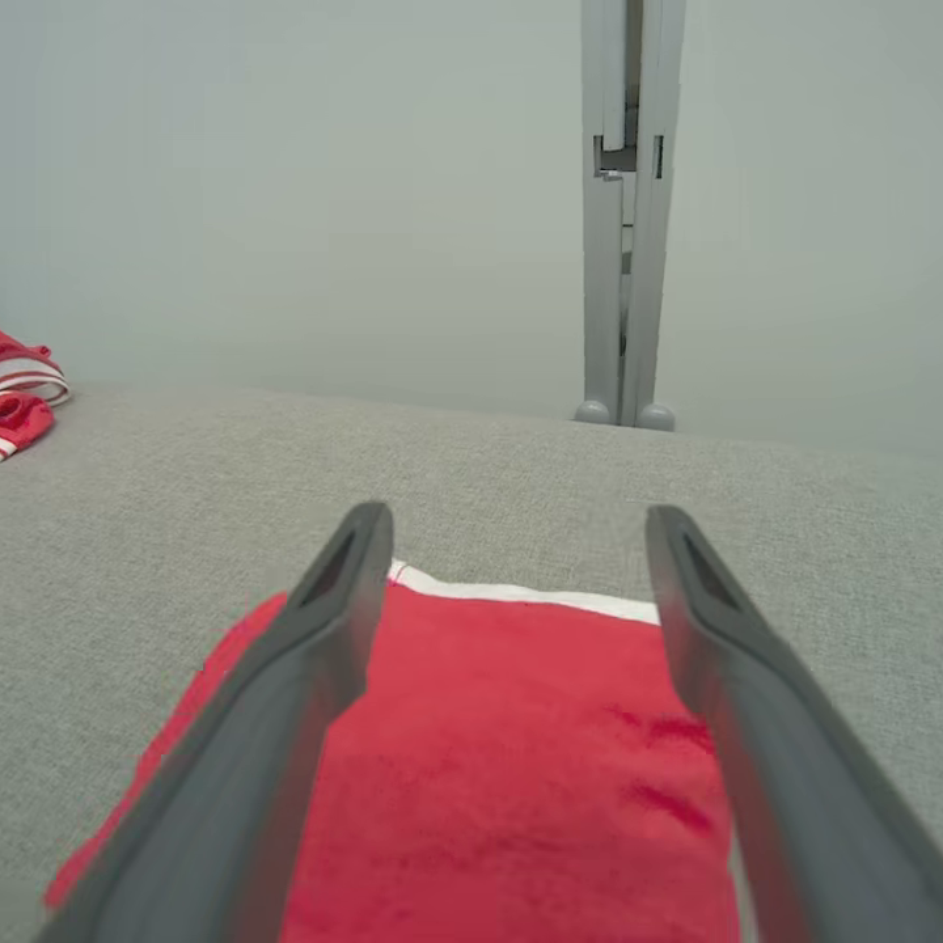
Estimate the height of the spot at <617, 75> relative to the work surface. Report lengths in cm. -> 16.8 cm
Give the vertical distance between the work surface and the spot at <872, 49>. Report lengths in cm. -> 17.8 cm
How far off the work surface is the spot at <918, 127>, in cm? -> 12.2 cm
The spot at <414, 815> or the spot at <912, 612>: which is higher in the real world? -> the spot at <414, 815>
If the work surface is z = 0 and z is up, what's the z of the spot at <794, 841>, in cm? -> 13.7 cm
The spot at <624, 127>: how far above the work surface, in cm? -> 12.6 cm
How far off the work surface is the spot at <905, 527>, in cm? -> 0.0 cm
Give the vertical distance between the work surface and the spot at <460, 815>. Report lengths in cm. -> 4.7 cm
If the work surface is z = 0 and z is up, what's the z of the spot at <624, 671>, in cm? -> 5.0 cm
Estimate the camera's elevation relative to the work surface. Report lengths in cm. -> 20.1 cm
